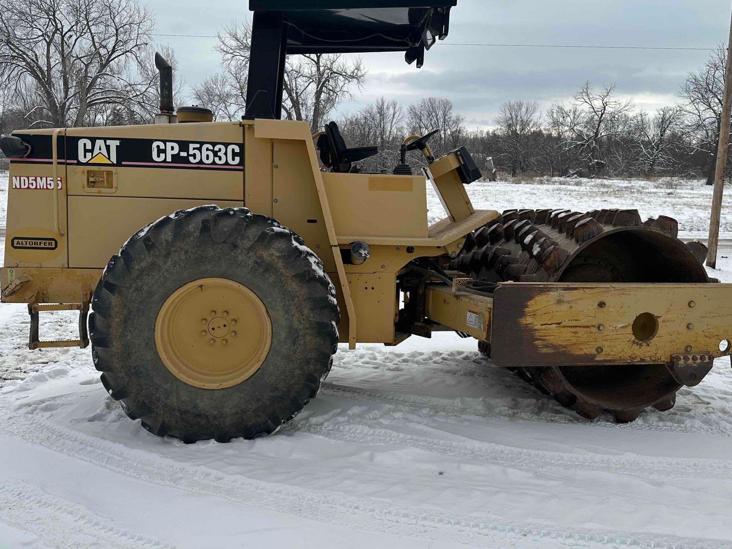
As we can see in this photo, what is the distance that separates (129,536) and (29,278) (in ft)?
6.48

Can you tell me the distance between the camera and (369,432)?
383cm

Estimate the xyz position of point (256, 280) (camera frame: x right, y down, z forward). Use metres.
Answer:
(-0.61, 0.03, 3.57)

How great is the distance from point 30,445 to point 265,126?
226 centimetres

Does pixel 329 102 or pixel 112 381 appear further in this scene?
pixel 329 102

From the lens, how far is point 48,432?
3855 mm

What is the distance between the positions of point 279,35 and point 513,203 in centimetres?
1787

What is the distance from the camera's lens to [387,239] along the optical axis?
13.2 ft

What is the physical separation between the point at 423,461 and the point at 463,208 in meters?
1.99

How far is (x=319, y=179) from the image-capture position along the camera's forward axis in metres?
3.78

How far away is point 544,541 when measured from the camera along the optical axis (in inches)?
106

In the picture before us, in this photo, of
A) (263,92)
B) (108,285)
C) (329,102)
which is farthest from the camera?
(329,102)

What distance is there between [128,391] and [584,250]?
314 centimetres

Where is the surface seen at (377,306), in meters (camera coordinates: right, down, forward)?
(0.08, 0.21, 4.10)

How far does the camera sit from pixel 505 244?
15.8ft

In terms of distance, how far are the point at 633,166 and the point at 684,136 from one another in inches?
167

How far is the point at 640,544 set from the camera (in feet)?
8.82

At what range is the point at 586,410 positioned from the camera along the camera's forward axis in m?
4.04

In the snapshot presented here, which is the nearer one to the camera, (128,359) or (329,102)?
(128,359)

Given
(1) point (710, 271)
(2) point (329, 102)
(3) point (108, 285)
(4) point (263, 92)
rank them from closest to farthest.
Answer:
1. (3) point (108, 285)
2. (4) point (263, 92)
3. (1) point (710, 271)
4. (2) point (329, 102)

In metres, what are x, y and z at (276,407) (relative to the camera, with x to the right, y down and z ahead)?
(-0.51, 0.76, 3.62)

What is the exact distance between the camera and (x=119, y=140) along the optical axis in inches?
156
